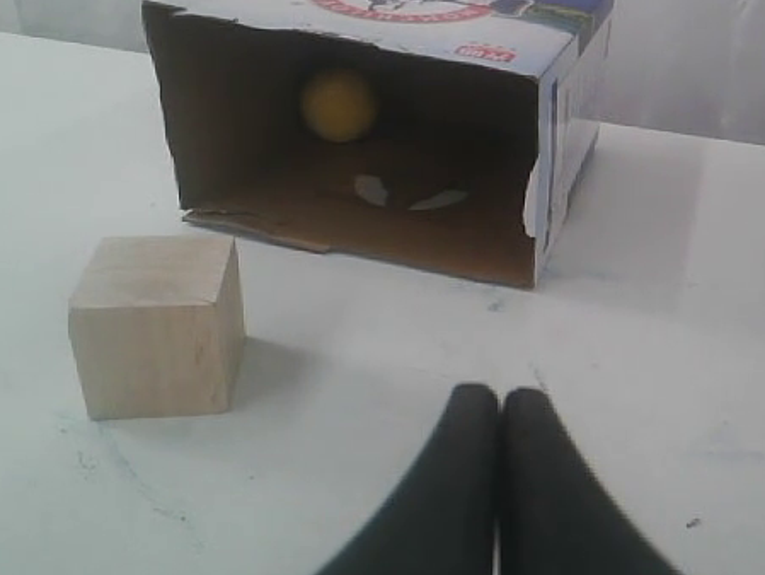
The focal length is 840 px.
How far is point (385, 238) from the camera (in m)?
0.51
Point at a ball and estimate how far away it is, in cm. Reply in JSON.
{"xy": [336, 104], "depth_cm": 60.4}
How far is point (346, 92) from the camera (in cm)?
60.3
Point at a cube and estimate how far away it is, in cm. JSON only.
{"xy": [157, 325], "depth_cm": 35.1}
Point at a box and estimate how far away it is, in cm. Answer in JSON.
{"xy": [471, 24], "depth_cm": 46.5}
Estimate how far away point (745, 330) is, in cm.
45.1
